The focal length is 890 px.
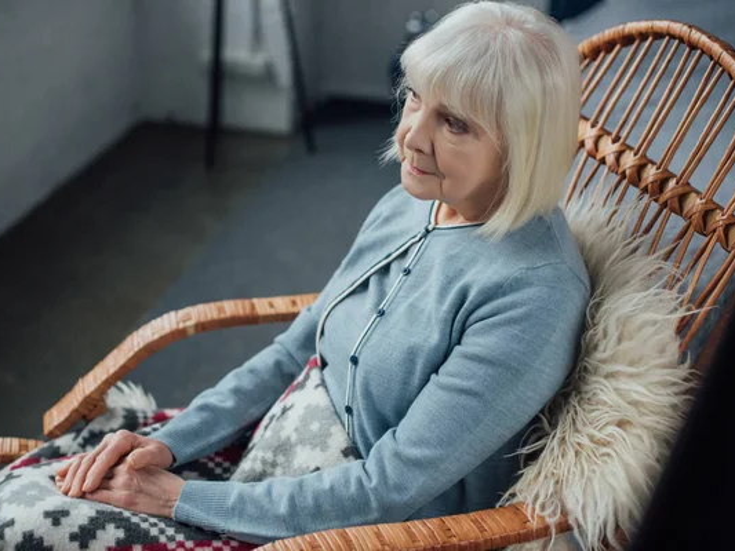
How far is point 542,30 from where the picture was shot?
1.02 metres

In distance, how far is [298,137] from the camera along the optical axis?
3433 mm

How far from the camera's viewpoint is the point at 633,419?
1.01m

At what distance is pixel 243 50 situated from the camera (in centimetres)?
322

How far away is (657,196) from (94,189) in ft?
7.12

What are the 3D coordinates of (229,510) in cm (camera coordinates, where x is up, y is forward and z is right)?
(-29, 109, -17)

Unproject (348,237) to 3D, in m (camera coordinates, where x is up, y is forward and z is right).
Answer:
(0.12, 2.80, -0.06)

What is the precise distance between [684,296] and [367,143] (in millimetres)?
2402

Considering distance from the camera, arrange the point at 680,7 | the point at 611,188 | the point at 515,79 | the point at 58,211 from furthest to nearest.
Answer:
1. the point at 58,211
2. the point at 680,7
3. the point at 611,188
4. the point at 515,79

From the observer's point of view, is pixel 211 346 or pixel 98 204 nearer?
pixel 211 346

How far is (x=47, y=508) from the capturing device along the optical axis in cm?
106

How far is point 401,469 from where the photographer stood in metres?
1.04

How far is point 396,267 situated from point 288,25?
2.03 m

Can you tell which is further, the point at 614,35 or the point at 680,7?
the point at 680,7

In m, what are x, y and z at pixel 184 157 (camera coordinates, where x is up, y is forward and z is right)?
(0.43, 3.21, -0.66)

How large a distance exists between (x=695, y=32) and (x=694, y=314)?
0.41 m

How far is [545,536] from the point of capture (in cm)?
102

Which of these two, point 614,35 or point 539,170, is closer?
point 539,170

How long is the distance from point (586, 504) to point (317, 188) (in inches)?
86.4

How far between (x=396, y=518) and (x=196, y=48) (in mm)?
2587

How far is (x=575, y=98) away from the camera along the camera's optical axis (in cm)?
103

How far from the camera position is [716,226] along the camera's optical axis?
113 centimetres

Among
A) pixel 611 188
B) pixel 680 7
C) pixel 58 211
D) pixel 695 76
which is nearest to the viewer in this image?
pixel 611 188
